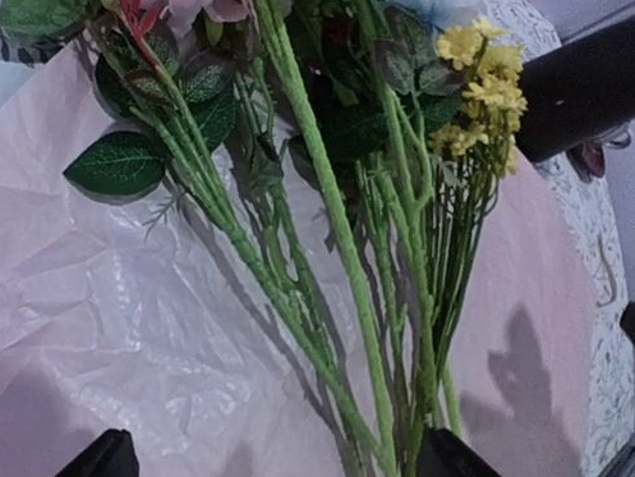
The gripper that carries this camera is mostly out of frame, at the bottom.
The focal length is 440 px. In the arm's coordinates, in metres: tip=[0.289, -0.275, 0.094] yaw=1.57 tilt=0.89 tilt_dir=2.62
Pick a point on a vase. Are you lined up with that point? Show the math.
Vase: at (610, 76)
Where the gripper would land if lowered straight down: (168, 412)
Offset right in the picture ≈ 0.296 m
Offset up in the picture ≈ 0.225 m
Picture right, in the arm's axes = (cos(yaw), sin(yaw)) = (cos(1.57), sin(1.57)) = (0.001, 1.000)
Picture up, in the arm's axes = (-sin(yaw), cos(yaw)) = (-1.000, 0.001)
Move = offset right × picture right + offset up × picture up = 0.296 × (0.001, 1.000) + 0.225 × (-1.000, 0.001) = (-0.225, 0.296) m
Goal = tip + move = (0.289, -0.275) + (-0.225, 0.296) = (0.064, 0.021) m
Distance to move = √((-0.225)² + 0.296²) = 0.372 m
Lined up (within 0.02 m)? 0.372 ≥ 0.02, so no
